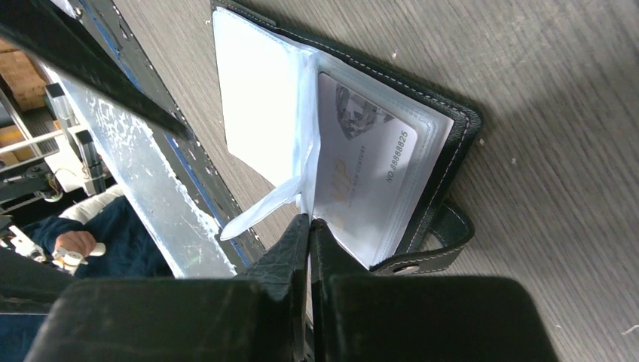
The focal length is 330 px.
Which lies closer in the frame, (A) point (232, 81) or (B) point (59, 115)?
(A) point (232, 81)

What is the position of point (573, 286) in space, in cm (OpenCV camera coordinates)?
(9.0, 3.5, 11.3)

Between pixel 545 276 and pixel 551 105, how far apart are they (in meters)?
0.064

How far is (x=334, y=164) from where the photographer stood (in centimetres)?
15.3

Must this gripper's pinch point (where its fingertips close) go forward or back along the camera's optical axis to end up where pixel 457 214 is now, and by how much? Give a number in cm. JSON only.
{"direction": "back", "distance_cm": 1.9}

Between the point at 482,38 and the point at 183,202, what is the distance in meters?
0.387

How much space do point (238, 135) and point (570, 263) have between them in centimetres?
18.0

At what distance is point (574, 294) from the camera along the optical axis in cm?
11.4

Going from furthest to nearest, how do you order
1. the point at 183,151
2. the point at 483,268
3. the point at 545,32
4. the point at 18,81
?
the point at 18,81, the point at 183,151, the point at 483,268, the point at 545,32

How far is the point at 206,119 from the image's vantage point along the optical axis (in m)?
0.264

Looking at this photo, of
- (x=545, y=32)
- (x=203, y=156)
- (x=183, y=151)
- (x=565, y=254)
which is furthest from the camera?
(x=183, y=151)

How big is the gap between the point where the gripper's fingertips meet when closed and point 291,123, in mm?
52

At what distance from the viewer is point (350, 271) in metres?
0.086

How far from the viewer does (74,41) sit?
0.336 feet

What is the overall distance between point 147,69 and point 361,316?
0.340 meters

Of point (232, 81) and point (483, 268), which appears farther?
point (232, 81)

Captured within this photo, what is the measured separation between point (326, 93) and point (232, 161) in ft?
0.477

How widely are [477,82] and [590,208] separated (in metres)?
0.052

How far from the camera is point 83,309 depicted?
32 millimetres

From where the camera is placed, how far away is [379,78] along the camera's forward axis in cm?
12.4

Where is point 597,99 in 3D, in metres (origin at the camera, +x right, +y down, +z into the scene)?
(0.075, -0.023, 0.085)

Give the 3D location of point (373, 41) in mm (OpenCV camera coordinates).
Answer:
(22, -55, 125)

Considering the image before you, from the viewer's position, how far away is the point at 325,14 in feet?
0.441

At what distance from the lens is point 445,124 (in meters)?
0.109

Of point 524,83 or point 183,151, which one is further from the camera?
point 183,151

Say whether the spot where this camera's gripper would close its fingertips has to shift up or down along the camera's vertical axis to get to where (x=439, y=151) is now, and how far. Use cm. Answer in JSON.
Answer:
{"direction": "up", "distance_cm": 3.0}

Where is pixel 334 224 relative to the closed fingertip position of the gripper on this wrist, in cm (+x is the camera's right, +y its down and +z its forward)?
(1.3, 0.3, 2.4)
